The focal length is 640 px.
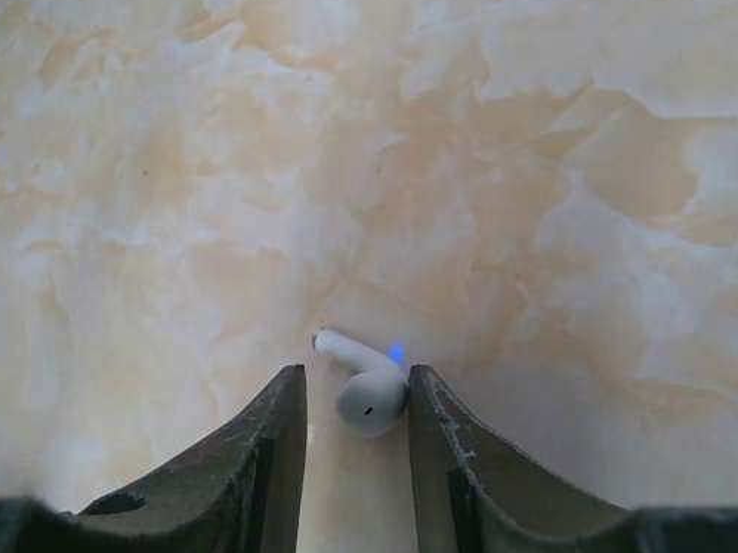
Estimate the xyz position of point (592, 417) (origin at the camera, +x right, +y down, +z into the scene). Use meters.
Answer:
(0.049, 0.031, 0.138)

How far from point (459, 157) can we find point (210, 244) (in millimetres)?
76

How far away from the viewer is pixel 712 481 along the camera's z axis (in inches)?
4.98

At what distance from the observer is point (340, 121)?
0.181 metres

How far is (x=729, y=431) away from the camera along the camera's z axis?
0.418 ft

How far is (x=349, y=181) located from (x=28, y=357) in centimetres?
12.1

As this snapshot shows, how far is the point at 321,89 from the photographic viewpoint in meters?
0.186

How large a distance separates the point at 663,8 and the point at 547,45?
1.09 inches

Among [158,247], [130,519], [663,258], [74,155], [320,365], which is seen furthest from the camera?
[74,155]

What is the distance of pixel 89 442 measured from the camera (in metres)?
0.188

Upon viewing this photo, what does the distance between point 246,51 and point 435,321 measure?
10.7 centimetres

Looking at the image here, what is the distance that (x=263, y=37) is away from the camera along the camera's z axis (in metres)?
0.199

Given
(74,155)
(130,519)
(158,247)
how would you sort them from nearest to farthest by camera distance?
(130,519), (158,247), (74,155)

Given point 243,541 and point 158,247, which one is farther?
point 158,247

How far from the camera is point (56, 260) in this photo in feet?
0.691

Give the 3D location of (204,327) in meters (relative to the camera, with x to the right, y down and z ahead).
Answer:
(-0.047, 0.015, 0.182)

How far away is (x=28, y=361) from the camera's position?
205 mm

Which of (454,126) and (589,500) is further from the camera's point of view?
(454,126)

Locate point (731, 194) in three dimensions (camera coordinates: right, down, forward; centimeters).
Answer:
(7.9, -1.8, 13.8)

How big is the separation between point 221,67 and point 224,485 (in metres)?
0.157

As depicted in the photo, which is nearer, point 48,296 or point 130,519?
point 130,519

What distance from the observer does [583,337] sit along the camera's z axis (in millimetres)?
142

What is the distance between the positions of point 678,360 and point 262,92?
0.446 ft
